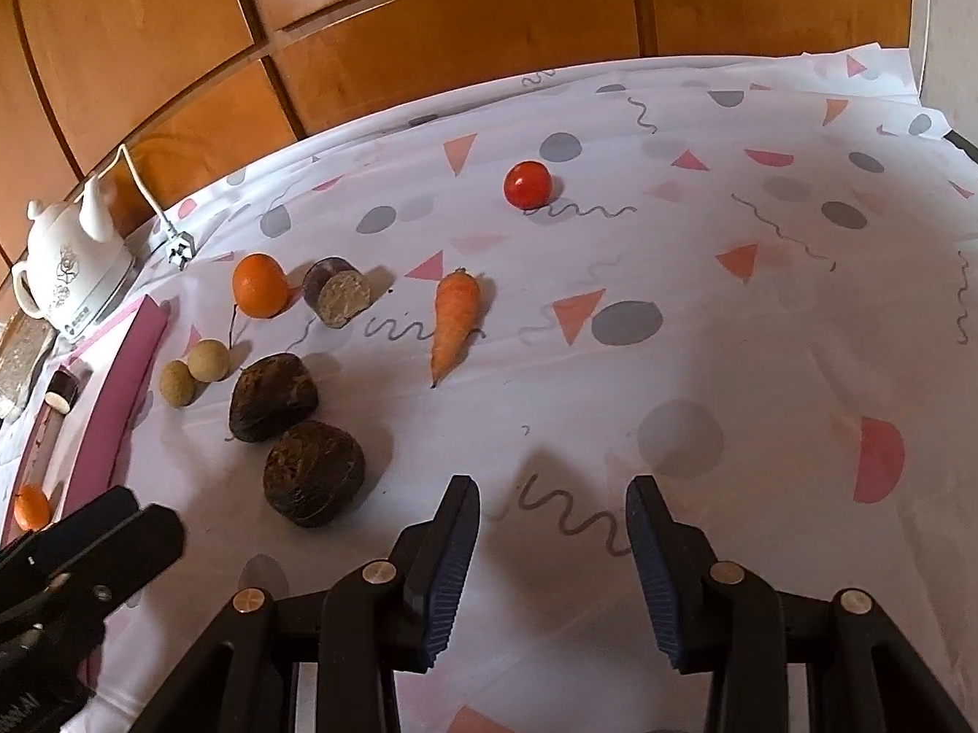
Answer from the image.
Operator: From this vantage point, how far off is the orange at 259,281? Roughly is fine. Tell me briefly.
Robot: Approximately 22 centimetres.
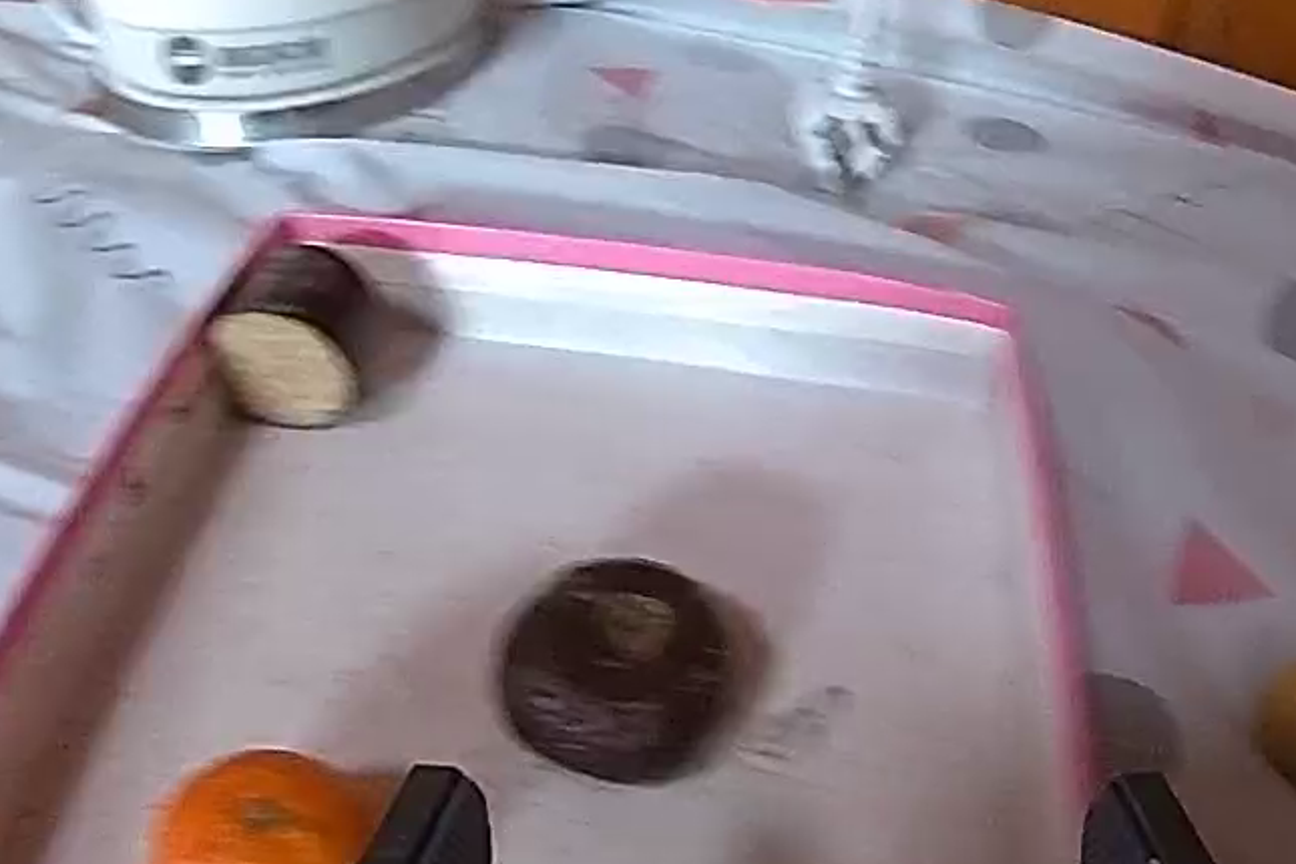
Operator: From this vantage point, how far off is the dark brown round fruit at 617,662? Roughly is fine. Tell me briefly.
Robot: Approximately 21 centimetres.
